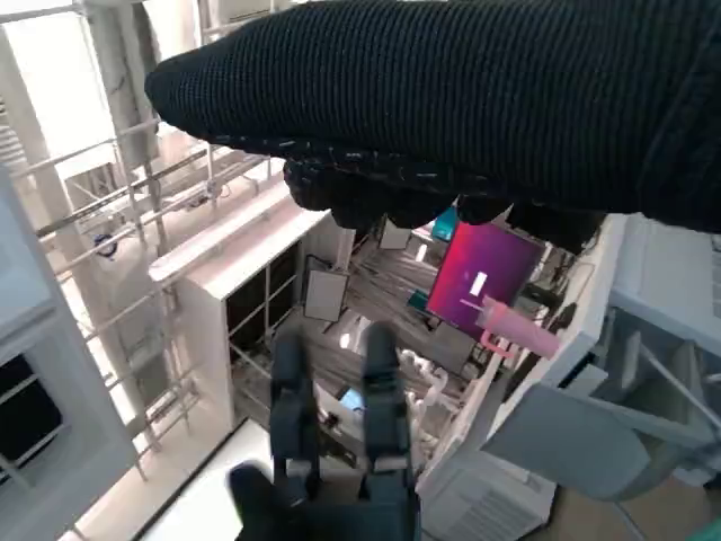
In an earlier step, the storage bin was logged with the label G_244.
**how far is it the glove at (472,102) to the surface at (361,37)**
0.7 inches

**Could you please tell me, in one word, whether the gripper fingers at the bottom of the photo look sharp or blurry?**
Blurry

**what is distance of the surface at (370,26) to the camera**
2.6 inches

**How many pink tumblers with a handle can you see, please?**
Just one

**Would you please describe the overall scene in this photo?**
The photo shows a bright, cluttered indoor workspace seen at a tilted angle, with white furniture, metal railings and a screen showing red and purple colours. A pink tumbler with a handle stands near the screen, and a grey chair is at the right. A dark ribbed fabric shape spans the top, and dark gripper fingers reach in from the bottom.

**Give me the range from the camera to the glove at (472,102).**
2.4 inches

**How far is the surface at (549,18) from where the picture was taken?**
2.2 inches

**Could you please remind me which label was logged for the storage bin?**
G_244

